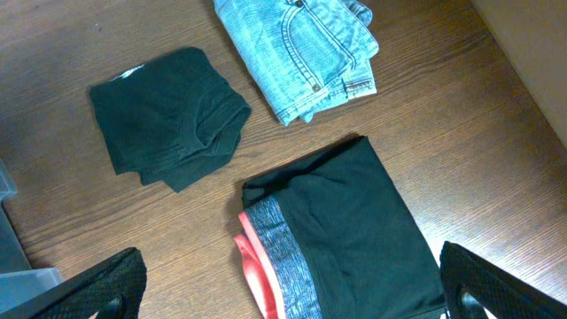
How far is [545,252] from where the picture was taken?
35.8 cm

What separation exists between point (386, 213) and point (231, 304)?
0.21 meters

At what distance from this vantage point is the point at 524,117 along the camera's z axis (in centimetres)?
38.8

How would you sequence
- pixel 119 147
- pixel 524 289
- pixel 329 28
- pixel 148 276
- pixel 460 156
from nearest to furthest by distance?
pixel 524 289 < pixel 148 276 < pixel 119 147 < pixel 329 28 < pixel 460 156

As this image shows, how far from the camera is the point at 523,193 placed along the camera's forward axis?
370mm

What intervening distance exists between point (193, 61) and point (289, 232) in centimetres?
23.6

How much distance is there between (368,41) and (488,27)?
0.693ft

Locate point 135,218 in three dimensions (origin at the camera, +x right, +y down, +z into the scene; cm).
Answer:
(-17.6, 7.2, 34.5)

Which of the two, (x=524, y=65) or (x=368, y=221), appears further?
(x=524, y=65)

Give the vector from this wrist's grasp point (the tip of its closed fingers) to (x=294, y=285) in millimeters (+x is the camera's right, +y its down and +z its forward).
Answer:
(14, 95, 198)

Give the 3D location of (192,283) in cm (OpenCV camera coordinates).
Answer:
(-10.3, 14.7, 33.5)

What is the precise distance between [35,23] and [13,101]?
0.11 metres

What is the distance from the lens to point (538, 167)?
1.234 ft

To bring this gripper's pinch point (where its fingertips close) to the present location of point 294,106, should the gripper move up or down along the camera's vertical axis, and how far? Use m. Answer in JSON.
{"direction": "up", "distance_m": 0.097}

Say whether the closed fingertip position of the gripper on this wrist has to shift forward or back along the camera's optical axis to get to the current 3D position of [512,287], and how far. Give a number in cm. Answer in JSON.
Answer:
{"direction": "back", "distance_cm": 3.0}

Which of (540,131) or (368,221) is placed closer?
(368,221)

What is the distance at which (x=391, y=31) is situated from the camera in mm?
403

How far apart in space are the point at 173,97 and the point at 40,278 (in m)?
0.25

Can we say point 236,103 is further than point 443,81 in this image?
No

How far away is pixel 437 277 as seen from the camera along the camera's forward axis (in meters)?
0.09

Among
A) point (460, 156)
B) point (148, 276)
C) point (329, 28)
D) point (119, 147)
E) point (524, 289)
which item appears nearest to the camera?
point (524, 289)

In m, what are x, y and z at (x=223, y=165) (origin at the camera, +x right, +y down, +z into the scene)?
(-0.071, 0.008, 0.355)

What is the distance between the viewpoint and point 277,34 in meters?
0.35

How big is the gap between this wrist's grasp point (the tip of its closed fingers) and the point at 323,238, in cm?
23.9

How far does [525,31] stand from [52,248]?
651 millimetres

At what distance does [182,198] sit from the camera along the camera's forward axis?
35.1cm

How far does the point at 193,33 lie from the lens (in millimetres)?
390
